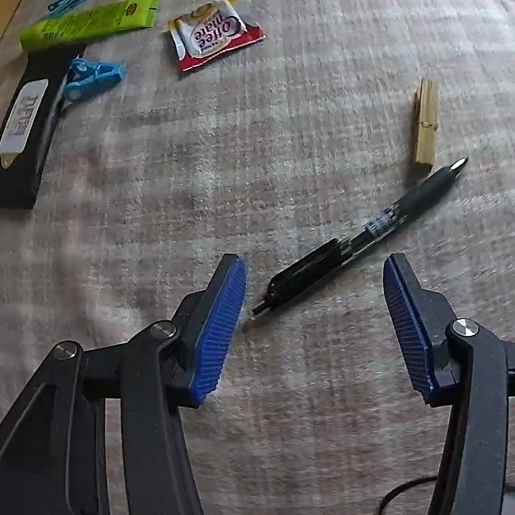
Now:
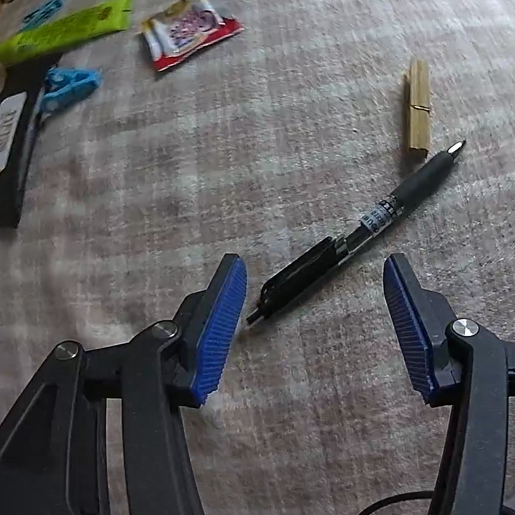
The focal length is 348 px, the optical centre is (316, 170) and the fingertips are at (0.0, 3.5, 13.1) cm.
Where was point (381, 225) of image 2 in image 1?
[384, 231]
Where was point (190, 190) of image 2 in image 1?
[206, 186]
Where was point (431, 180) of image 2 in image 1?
[433, 193]
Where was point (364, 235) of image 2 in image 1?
[367, 239]
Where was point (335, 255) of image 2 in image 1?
[339, 256]
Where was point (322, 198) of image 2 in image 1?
[331, 202]
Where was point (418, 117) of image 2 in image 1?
[425, 133]
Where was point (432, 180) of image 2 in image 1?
[434, 193]
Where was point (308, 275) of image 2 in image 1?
[313, 273]
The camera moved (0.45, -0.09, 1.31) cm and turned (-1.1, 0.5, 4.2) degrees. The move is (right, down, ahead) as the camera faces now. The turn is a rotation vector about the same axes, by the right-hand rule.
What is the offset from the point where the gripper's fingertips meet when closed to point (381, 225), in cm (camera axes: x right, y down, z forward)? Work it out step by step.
Same point in image 1: (384, 231)
Lens distortion: small
With the camera's turn undone = (384, 231) rotated by (1.1, -0.5, -4.2) degrees = (385, 219)
Shift in y = 219 - 225 = -6 px, too small to triangulate
Depth by eye: about 16.2 cm
Right of the camera = (x - centre x) * depth / focal length = (381 - 316) * 16.2 / 348 = 3.0 cm
Down from the camera = (y - centre y) * depth / focal length = (225 - 170) * 16.2 / 348 = 2.6 cm
From the fingertips = (right, down, depth) - fingertips = (3.0, 2.6, 16.2) - (0.0, 3.5, 13.1) = (3.0, -0.9, 3.1) cm
Between the fingers? no
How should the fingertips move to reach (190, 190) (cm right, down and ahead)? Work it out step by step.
Same point in image 1: (206, 186)
Lens distortion: too large to triangulate
Depth by eye: about 18.1 cm
Right of the camera: about -6.9 cm
Down from the camera: about 1.1 cm
From the fingertips = (right, down, depth) - fingertips = (-6.9, 1.1, 18.1) - (0.0, 3.5, 13.1) = (-6.9, -2.4, 5.0) cm
Between the fingers? no
